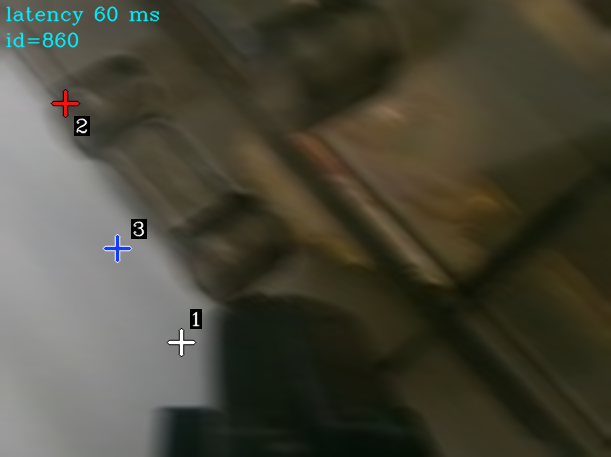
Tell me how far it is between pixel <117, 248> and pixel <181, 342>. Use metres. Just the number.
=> 0.017
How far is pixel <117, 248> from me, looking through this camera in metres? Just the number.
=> 0.117
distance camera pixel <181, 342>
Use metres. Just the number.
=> 0.113
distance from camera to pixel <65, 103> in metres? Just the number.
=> 0.107
